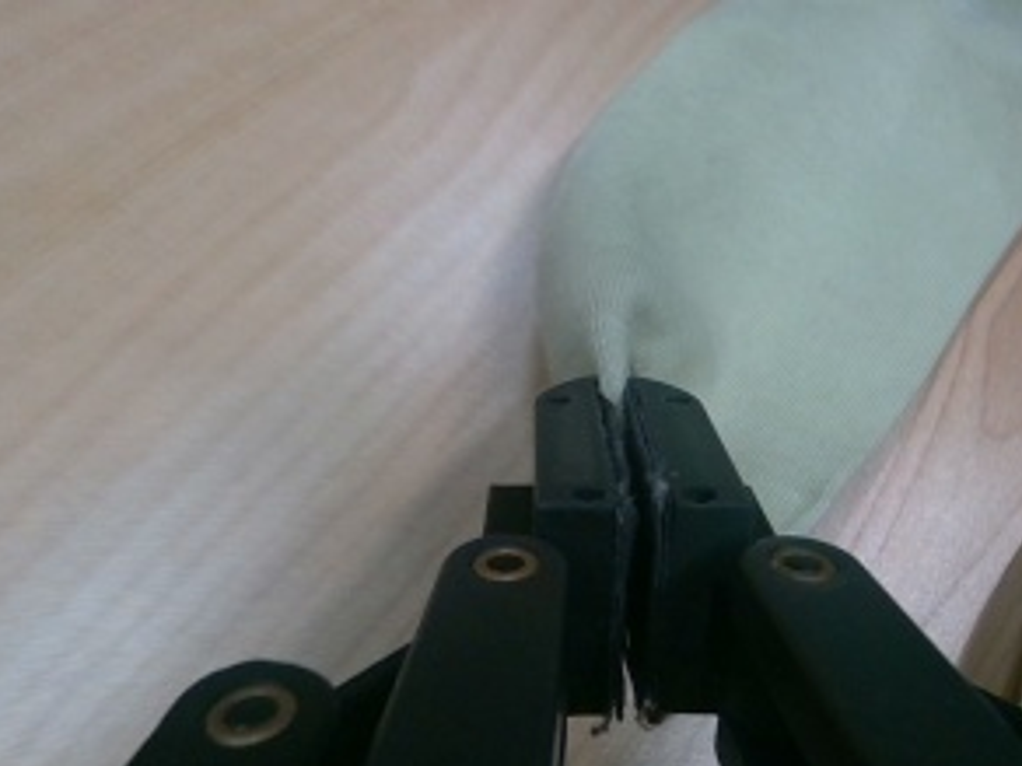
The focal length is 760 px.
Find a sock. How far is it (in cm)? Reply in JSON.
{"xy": [810, 176], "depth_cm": 14.1}
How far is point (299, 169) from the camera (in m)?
0.14
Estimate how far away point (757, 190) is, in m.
0.14
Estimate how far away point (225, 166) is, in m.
0.14
